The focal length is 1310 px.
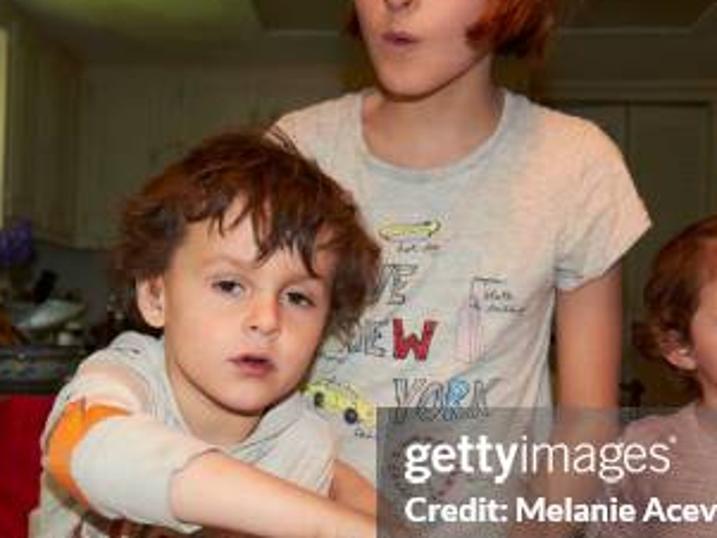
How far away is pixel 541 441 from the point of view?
4.47 feet

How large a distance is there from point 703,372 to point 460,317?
0.31 m

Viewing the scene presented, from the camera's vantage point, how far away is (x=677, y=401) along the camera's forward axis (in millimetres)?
1788

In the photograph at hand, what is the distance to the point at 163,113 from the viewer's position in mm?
6496

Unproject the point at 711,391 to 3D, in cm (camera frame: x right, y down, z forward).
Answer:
(38, 13, 146)

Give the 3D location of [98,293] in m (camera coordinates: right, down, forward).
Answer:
(-1.34, 0.13, 6.72)

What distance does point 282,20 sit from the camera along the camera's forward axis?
553 cm

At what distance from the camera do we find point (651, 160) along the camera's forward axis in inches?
271

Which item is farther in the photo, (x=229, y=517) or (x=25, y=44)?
(x=25, y=44)

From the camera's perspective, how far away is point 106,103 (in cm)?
650

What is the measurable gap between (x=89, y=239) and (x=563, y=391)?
5.41m

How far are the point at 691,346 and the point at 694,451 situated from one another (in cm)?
12

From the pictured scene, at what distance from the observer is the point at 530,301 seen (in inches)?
52.8

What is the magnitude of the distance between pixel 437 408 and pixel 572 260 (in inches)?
8.0

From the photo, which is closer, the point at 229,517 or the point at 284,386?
the point at 229,517

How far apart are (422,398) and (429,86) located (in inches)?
12.2

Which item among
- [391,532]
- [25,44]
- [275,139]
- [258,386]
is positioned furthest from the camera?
[25,44]

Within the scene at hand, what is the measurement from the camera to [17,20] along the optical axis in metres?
5.37

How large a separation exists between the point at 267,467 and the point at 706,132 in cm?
602

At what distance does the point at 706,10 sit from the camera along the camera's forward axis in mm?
5358

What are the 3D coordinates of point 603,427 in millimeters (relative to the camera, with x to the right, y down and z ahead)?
(245, 159, 1338)

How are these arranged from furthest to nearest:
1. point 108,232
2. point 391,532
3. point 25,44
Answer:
point 108,232
point 25,44
point 391,532

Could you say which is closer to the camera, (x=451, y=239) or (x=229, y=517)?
(x=229, y=517)
